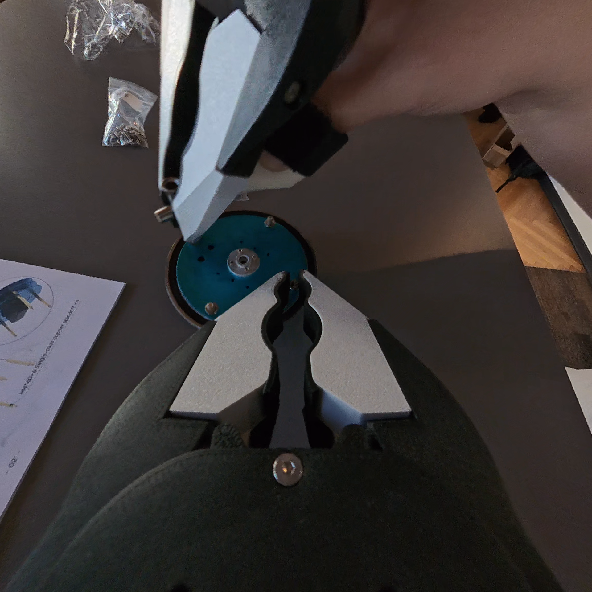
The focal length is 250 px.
[request] In this picture, how far from the camera is the wooden floor near (528,224)?
[reply] 195.6 cm
[request] In this picture, how far from the camera is the wrench near (162,214)?
[reply] 12.8 cm
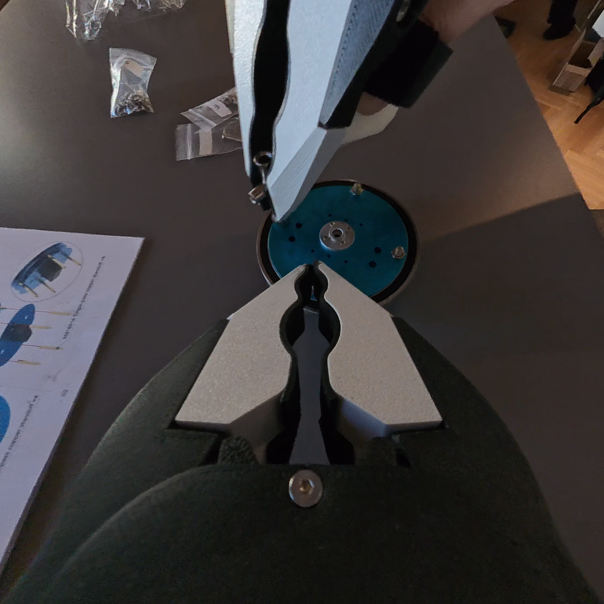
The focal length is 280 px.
[request] In this picture, how far from the camera is the wooden floor near (597,137)?
[reply] 170.5 cm
[request] In this picture, how far from the camera is the spot at pixel (600,125)?
[reply] 174.2 cm
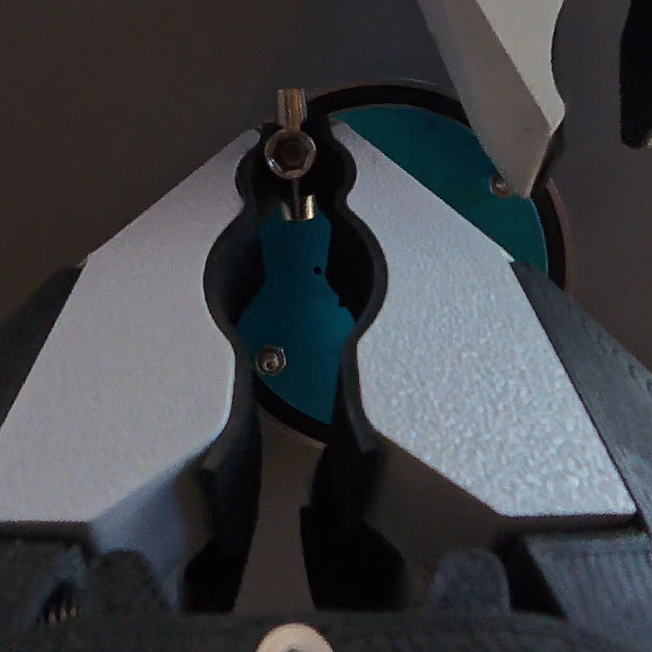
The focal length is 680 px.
[request] In this picture, how far from the camera is the small silver metal standoff near (288,158)?
[reply] 12.2 cm
[request] In this picture, how far from the camera is the spot at pixel (136,392)?
[reply] 7.9 cm
